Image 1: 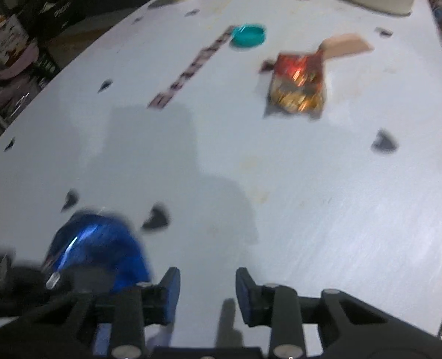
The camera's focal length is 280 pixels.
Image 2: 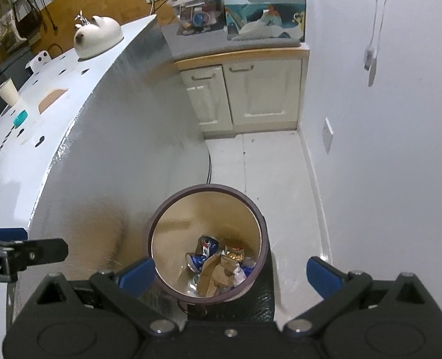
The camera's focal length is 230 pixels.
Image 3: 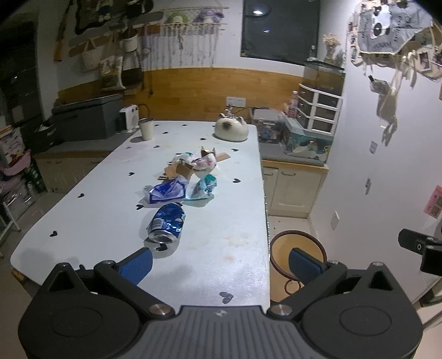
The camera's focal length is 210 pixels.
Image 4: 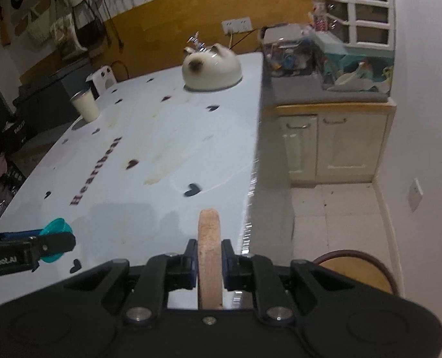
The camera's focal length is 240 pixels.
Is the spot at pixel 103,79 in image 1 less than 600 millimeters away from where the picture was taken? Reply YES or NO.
YES
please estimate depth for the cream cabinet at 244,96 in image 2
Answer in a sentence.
The estimated depth of the cream cabinet at 244,96 in image 2 from the camera is 1079 millimeters.
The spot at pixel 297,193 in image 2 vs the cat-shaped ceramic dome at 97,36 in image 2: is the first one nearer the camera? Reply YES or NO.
NO
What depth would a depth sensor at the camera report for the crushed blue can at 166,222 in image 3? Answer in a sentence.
Relative to the camera, the crushed blue can at 166,222 in image 3 sits at a depth of 469 millimeters.
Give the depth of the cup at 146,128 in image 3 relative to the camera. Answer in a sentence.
From where the picture was taken, the cup at 146,128 in image 3 is about 957 millimeters away.
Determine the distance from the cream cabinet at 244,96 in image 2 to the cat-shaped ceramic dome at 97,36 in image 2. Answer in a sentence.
In the real scene, the cream cabinet at 244,96 in image 2 and the cat-shaped ceramic dome at 97,36 in image 2 are separated by 733 millimeters, point to point.
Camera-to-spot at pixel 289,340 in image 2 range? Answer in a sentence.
The camera sees the spot at pixel 289,340 in image 2 at a depth of 46 millimeters.
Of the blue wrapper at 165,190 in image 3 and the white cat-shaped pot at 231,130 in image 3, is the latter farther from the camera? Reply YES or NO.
YES
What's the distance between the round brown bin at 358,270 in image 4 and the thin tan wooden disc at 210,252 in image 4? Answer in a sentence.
Between the round brown bin at 358,270 in image 4 and the thin tan wooden disc at 210,252 in image 4, the distance is 512 millimeters.
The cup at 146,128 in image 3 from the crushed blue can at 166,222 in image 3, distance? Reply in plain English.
Straight-line distance, the cup at 146,128 in image 3 to the crushed blue can at 166,222 in image 3: 693 millimeters.
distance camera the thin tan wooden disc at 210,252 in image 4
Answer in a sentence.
The thin tan wooden disc at 210,252 in image 4 has a depth from the camera of 122 millimeters.
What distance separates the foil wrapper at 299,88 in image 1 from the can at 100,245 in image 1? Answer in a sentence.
The real-world distance between the foil wrapper at 299,88 in image 1 and the can at 100,245 in image 1 is approximately 233 millimeters.
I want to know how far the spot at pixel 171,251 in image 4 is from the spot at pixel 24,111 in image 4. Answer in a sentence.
In the real scene, the spot at pixel 171,251 in image 4 and the spot at pixel 24,111 in image 4 are separated by 2062 millimeters, point to point.
